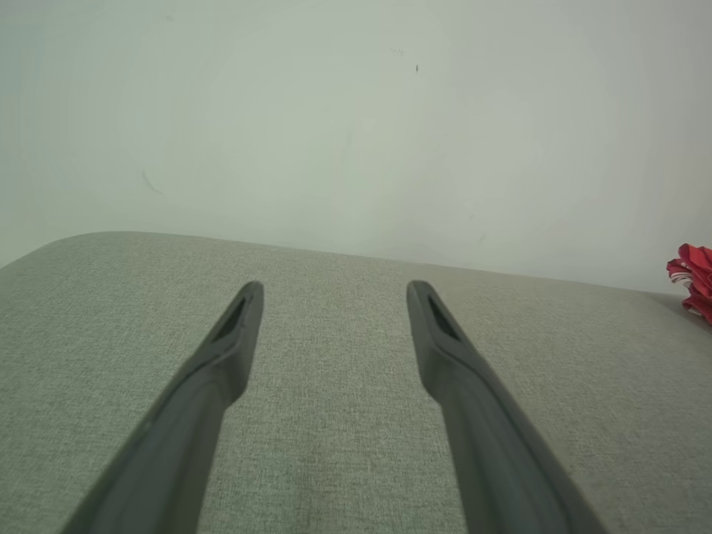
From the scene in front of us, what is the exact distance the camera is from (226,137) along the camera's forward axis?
1.697 feet

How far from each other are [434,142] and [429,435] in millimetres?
449

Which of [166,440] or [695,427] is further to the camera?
[695,427]

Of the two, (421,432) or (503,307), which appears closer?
(421,432)

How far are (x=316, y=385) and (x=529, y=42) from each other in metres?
0.553

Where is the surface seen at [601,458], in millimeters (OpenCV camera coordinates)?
(152, 119, 231)

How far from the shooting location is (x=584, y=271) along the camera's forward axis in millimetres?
682

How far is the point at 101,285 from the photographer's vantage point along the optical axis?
29.9 cm

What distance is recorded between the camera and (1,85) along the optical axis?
1.472ft

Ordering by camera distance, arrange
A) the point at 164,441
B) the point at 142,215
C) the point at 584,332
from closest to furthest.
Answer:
the point at 164,441, the point at 584,332, the point at 142,215

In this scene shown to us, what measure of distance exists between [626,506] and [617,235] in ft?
1.895

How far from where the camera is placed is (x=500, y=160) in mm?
578

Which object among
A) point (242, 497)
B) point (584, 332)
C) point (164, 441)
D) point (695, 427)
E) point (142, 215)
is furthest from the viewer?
point (142, 215)

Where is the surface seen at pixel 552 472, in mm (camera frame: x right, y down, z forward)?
(30, 31, 57)

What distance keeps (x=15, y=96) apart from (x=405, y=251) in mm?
637

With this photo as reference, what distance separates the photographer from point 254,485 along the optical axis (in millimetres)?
179

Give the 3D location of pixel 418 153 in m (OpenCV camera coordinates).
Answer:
(0.095, -0.175, 0.559)

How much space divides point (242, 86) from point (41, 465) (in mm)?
484

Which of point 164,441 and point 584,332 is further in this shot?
point 584,332

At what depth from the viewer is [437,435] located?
0.729 feet

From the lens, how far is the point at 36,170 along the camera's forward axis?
0.500 meters

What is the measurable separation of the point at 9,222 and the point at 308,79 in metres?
0.534

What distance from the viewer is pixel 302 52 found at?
0.484 m
